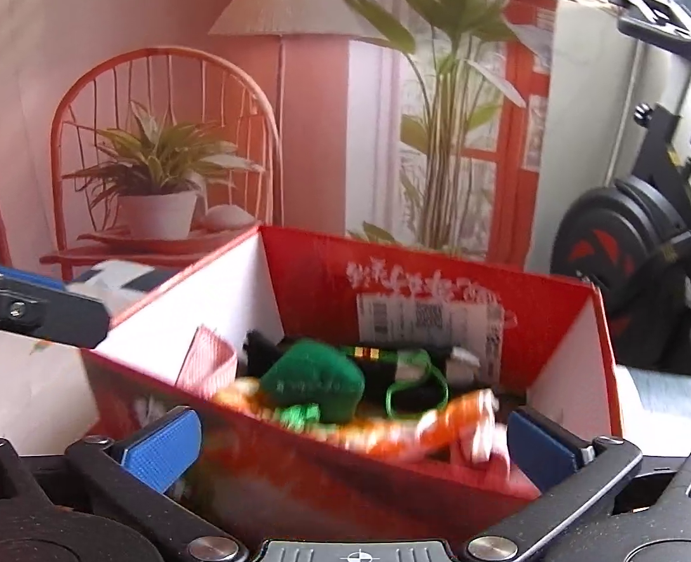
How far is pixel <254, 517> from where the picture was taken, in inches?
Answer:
9.7
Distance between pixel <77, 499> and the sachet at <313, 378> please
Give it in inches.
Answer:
10.0
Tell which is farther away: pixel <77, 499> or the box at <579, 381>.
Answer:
box at <579, 381>
